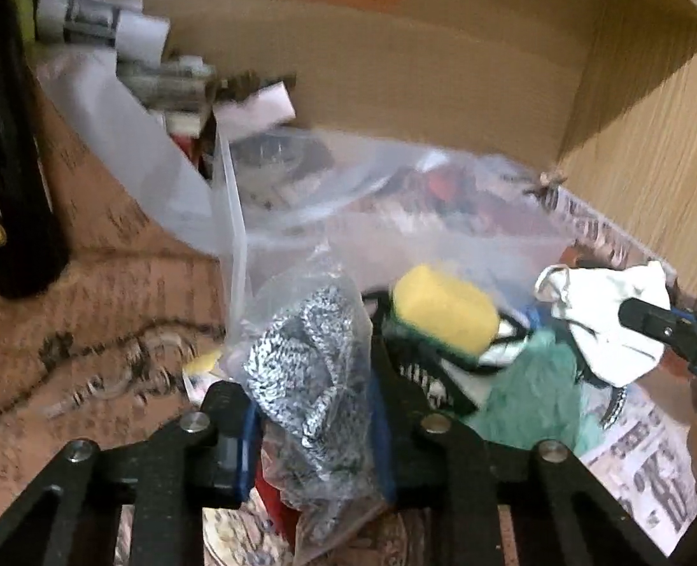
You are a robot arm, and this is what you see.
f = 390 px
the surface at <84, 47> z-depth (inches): 8
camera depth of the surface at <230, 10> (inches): 12
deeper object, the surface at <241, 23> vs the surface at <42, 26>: surface at <241, 23>
